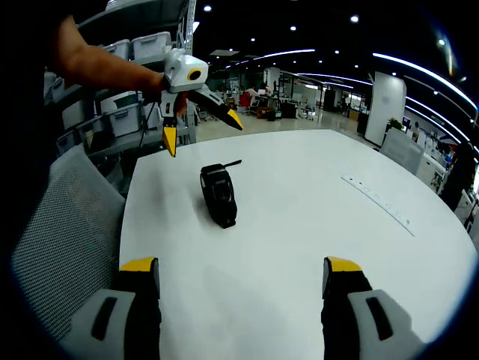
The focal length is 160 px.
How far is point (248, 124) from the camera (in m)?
3.913
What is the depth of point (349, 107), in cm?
460.8
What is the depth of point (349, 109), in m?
4.589
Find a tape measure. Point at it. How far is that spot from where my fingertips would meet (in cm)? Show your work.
Where the fingertips would meet: pixel (246, 257), depth: about 12.5 cm
Tape measure: pixel (218, 193), depth: about 24.7 cm
Ahead = object depth - fingertip depth = 24.7 - 12.5 = 12.2 cm
Right of the fingertips: about -4.1 cm
Down from the fingertips: about -5.0 cm
Straight-line distance = sqrt(ahead^2 + right^2 + down^2) = sqrt(12.2^2 + (-4.1)^2 + (-5.0)^2) = 13.8 cm
